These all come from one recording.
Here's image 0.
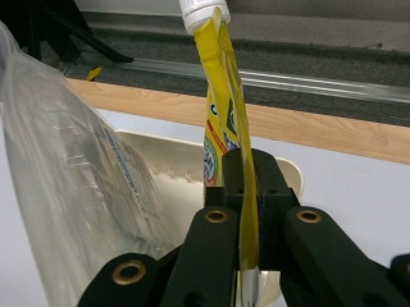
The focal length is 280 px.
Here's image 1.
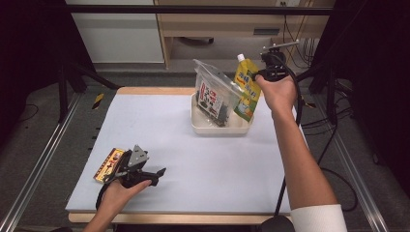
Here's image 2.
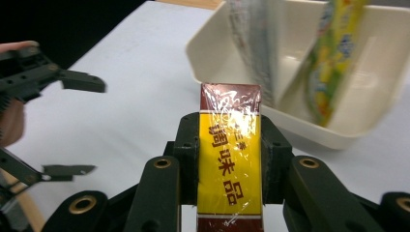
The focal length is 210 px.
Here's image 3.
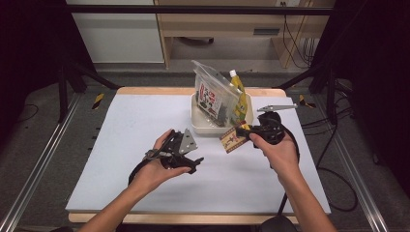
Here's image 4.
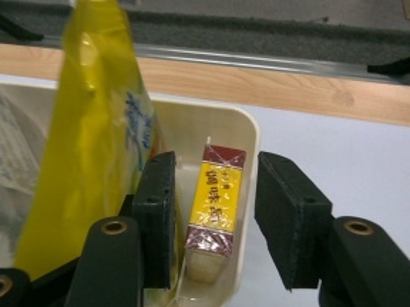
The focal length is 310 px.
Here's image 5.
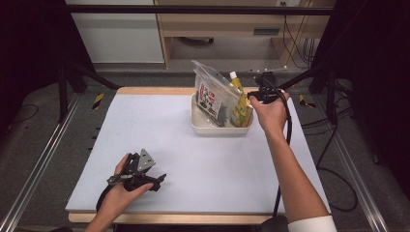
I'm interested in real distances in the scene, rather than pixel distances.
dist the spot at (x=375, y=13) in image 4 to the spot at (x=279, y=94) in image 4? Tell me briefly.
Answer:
Around 47.5 inches.
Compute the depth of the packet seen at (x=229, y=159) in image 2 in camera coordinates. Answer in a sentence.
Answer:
The depth is 3.3 inches.
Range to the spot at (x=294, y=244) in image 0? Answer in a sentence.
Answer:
I'd estimate 2.5 inches.
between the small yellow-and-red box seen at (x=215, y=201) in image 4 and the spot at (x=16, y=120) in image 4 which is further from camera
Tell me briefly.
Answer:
the spot at (x=16, y=120) in image 4
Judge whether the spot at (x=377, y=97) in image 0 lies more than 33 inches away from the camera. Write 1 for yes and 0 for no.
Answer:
1
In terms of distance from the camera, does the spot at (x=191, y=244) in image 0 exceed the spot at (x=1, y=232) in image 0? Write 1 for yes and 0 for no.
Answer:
0
